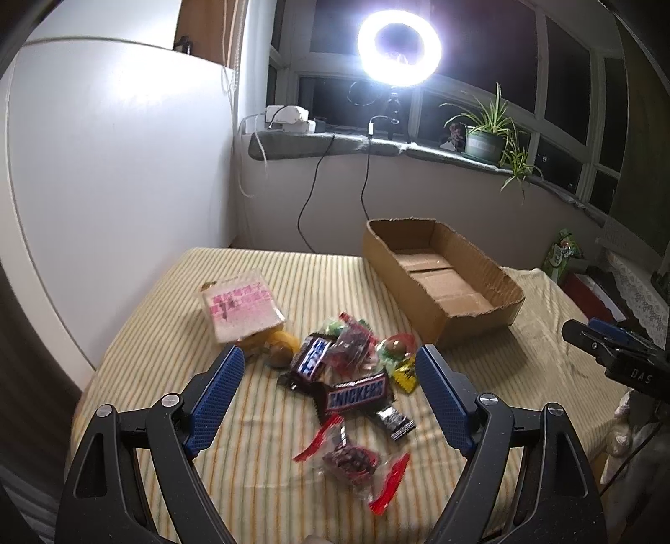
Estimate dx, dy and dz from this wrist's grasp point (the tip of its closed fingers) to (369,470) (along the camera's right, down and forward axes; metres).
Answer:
(0.029, 0.105, 0.016)

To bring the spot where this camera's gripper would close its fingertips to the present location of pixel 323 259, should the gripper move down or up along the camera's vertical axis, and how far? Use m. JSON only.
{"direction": "up", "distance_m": 0.067}

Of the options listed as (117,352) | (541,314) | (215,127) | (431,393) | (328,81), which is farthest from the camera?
(328,81)

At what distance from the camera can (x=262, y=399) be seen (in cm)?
22.2

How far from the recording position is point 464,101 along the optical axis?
1074mm

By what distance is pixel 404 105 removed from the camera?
1166 millimetres

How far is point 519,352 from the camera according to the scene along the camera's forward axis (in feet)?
0.93

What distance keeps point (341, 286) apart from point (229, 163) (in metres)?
0.50

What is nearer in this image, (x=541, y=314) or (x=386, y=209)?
(x=541, y=314)

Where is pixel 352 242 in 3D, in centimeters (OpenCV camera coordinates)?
(6.7, -10.9, 77.8)

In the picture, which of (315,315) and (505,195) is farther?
(505,195)

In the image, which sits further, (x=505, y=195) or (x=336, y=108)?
(x=336, y=108)

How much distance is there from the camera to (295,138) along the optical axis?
0.62 meters

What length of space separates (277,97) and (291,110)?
28.94 inches

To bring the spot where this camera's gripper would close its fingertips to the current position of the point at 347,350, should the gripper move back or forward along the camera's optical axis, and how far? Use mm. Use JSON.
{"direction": "forward", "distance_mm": 114}

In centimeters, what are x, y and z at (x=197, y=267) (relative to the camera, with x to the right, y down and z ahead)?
(-22.4, -1.8, 39.4)

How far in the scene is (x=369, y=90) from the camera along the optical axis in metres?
1.15

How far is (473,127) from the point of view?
2.077 feet

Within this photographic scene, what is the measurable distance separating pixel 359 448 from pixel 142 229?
0.41 metres

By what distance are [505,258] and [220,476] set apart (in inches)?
40.05

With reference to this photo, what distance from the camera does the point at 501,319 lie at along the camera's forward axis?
0.29m

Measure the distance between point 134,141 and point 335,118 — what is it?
1.27 meters

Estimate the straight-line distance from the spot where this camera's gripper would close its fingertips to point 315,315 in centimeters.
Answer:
20.3

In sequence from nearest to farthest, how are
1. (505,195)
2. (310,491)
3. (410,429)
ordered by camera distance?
(310,491), (410,429), (505,195)

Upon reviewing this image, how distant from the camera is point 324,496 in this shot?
0.15 m

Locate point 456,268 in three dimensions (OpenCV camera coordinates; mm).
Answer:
(236, -18, 443)

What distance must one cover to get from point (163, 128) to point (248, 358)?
40.0cm
